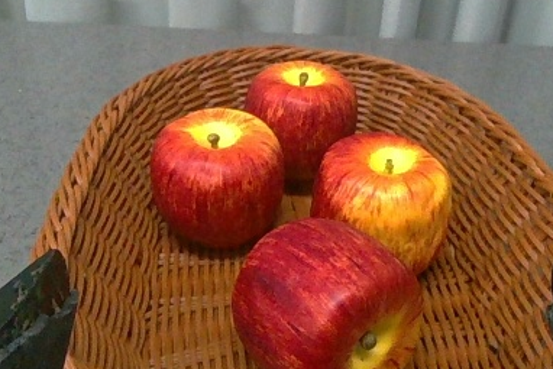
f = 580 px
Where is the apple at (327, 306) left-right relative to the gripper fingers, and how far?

1.8 centimeters to the right.

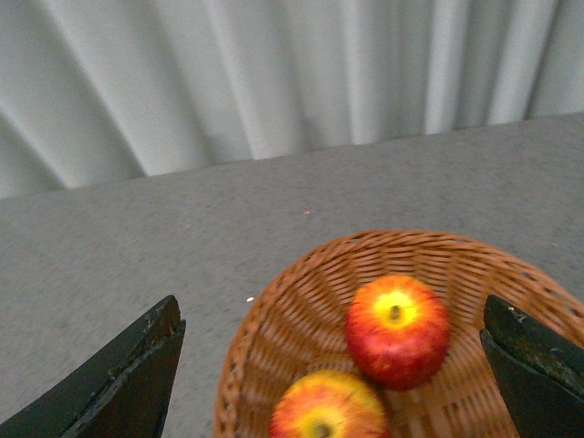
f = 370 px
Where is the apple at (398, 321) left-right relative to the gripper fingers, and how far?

5.7 centimeters to the right.

